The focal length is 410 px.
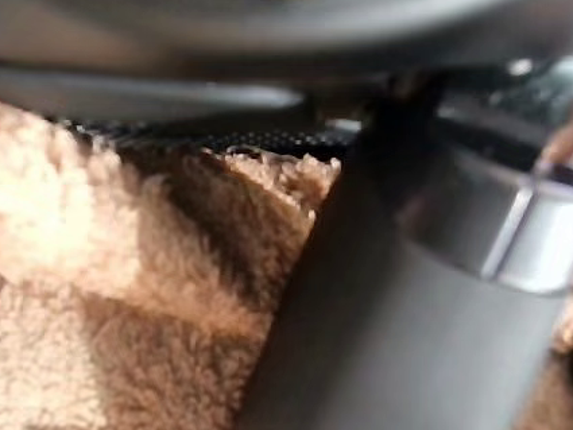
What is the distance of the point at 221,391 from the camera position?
76mm

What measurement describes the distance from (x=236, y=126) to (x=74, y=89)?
0.084 ft

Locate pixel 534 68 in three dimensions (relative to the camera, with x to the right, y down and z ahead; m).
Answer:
(0.033, -0.019, 0.061)

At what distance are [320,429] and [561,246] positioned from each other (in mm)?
43

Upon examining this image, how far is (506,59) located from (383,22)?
18 mm

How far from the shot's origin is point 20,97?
6.8 centimetres

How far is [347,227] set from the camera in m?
0.06

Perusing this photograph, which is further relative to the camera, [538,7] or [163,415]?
[163,415]

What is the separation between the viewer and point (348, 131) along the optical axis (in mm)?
68

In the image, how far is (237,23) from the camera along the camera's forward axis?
5.2cm

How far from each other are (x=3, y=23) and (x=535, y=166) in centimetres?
7.2

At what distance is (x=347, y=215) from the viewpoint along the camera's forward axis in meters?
0.06

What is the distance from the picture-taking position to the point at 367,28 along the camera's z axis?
0.05 meters

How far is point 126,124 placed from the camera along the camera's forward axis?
70 millimetres

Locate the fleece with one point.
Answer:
[77,372]

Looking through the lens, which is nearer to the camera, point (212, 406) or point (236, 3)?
point (236, 3)

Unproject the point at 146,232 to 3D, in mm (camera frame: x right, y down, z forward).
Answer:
(-25, 3, 71)
